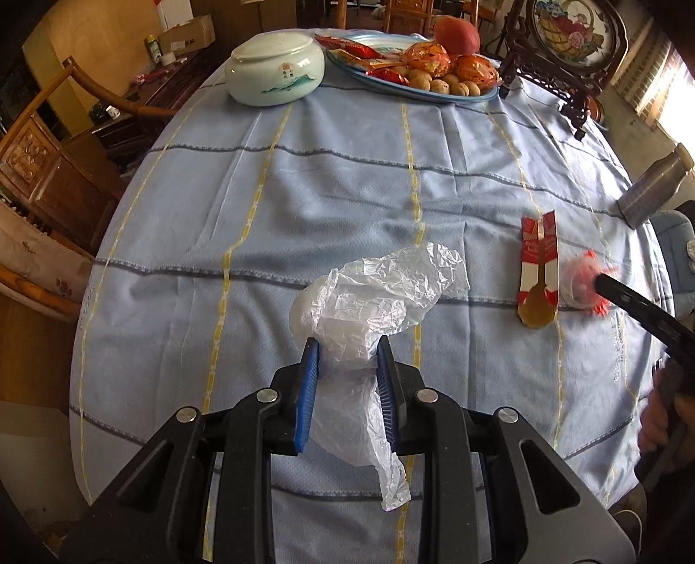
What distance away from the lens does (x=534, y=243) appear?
0.741ft

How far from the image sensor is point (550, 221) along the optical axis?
212mm

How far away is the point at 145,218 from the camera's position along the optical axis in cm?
21.8

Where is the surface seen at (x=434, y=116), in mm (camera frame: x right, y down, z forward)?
(117, -220, 300)

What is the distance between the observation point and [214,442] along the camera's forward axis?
0.198 ft

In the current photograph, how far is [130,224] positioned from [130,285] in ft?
0.24

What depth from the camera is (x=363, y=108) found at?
0.30 m

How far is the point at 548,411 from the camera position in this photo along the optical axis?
0.566 feet

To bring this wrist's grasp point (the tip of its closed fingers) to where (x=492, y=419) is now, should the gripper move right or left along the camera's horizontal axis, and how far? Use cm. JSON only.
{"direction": "right", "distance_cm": 4.4}

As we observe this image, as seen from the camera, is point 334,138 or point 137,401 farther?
point 334,138

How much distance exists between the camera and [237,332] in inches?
7.46

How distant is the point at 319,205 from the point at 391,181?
0.08 meters

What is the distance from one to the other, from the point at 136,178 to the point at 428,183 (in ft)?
1.13

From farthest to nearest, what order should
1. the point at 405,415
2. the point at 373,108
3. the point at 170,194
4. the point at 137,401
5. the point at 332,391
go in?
the point at 373,108 → the point at 170,194 → the point at 137,401 → the point at 332,391 → the point at 405,415

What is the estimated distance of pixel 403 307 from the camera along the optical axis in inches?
5.08

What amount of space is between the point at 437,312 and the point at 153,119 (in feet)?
2.55

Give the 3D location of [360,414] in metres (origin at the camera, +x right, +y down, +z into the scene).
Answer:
(0.006, 0.066, 0.117)

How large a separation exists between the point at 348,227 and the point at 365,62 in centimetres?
27.7

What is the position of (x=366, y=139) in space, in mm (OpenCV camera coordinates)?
(21, -156, 272)

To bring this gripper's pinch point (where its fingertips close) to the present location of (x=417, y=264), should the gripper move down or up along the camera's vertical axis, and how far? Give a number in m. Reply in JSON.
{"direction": "up", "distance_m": 0.042}

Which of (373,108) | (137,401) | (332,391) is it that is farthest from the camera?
(373,108)

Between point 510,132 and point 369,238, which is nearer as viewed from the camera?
point 369,238

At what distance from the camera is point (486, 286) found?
8.44 inches

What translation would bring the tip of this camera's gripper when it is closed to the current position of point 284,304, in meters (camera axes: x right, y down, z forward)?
(-0.049, -0.015, 0.069)

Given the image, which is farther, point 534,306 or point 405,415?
point 534,306

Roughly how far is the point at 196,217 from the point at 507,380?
1.049 ft

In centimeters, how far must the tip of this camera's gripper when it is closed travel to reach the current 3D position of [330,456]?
9.9
